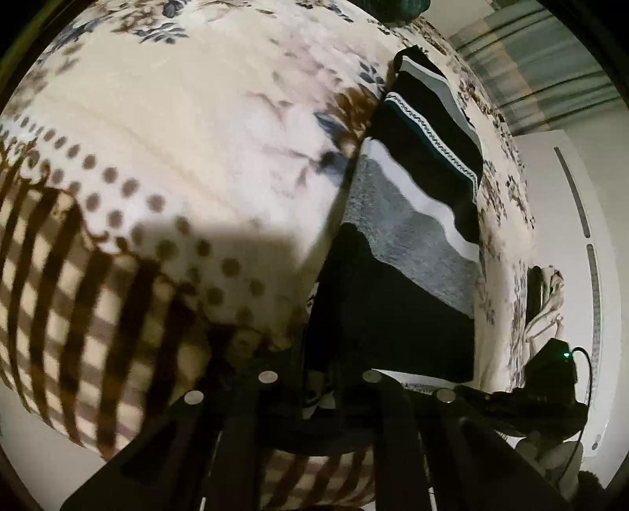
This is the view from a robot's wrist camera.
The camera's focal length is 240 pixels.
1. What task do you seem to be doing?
Folding or handling clothing
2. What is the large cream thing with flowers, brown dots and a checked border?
It looks like a bedspread or sheet covering a bed.
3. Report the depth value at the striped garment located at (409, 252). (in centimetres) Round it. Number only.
19
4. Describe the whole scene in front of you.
A folded piece of striped cloth in black, grey and white lies on a cream floral bed cover, with your dark gripper at the bottom of the view. The cover also has brown dots and a brown checked border. To the right are a white surface with dark slots, some crumpled fabric and a dark device with a small green light, and a striped curtain-like cloth hangs at the upper right.
